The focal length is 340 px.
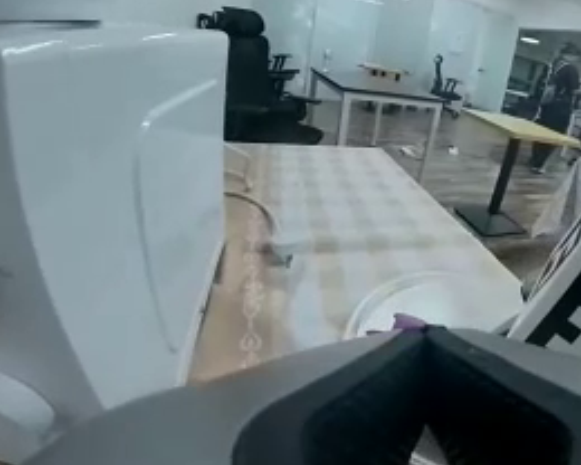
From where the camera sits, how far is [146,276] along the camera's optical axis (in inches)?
7.94

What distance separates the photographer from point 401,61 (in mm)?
4853

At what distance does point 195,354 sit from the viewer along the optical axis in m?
0.314

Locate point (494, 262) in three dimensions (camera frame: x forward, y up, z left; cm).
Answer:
(42.8, -5.4, -28.7)

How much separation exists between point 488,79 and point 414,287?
5860mm

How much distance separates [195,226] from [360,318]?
184mm

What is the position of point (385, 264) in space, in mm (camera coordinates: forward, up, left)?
(435, -45, -121)

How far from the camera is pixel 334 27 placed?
4.810 metres

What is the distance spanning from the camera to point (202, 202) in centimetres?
32.1

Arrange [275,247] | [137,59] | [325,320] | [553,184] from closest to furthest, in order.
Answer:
[137,59] < [325,320] < [275,247] < [553,184]

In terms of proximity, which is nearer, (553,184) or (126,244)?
(126,244)

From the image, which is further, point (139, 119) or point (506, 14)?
point (506, 14)

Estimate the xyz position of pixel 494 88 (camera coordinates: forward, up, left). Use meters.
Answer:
(4.634, 2.443, -3.373)

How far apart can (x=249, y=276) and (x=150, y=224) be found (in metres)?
0.222

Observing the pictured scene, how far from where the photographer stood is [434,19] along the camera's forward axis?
4384mm

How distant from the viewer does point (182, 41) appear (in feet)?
0.688

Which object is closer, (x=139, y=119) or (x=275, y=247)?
(x=139, y=119)

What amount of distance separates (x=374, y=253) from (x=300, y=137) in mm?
1715

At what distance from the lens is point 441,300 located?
36.9 centimetres

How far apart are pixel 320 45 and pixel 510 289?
5548mm

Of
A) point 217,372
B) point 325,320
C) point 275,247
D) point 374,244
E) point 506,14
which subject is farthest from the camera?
point 506,14

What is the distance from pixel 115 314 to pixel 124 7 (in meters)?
1.959

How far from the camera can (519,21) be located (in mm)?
3914
